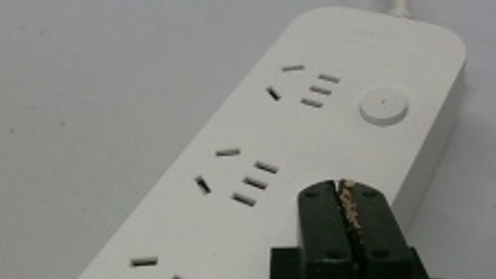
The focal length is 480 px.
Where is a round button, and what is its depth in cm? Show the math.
Location: (385, 104)
Edges: (361, 106), (407, 106)
Span in the image = 407 − 361 = 46 px
Physical span ≈ 1.4 cm
Distance = focal length × physical span / span in the image = 480 × 1.4 / 46 = 14.6 cm
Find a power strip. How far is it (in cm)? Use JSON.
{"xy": [339, 110], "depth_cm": 15.2}
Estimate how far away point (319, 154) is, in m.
0.142
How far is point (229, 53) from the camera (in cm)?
22.8
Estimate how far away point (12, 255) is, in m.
0.173
